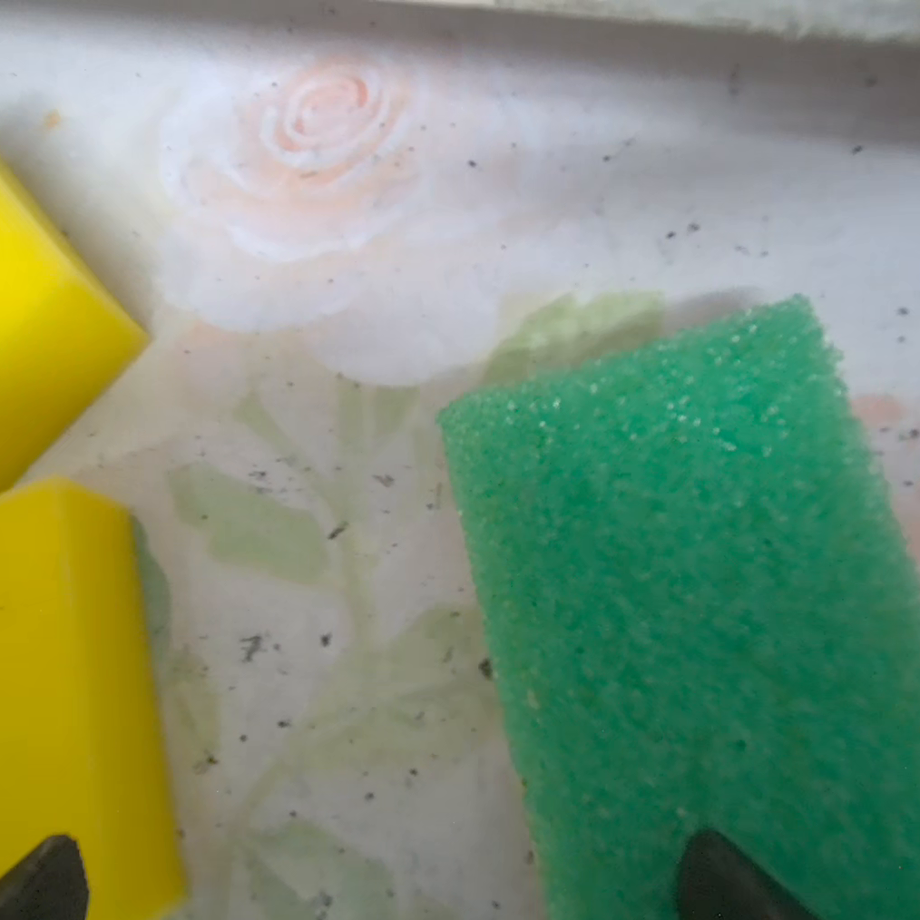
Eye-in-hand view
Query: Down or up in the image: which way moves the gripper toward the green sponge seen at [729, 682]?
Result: Up
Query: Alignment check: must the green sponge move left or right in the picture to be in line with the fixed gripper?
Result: Left
